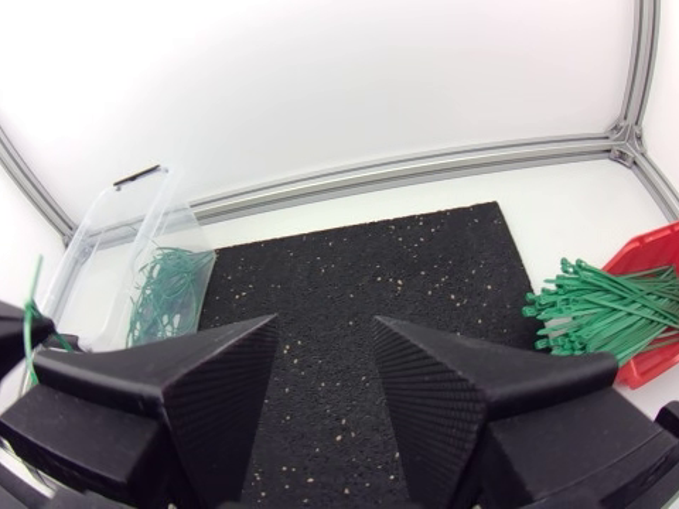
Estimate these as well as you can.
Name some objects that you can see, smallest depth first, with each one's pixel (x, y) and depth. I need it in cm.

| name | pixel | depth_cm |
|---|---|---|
| black speckled rubber mat | [326, 439] | 30.2 |
| clear plastic container | [101, 293] | 41.1 |

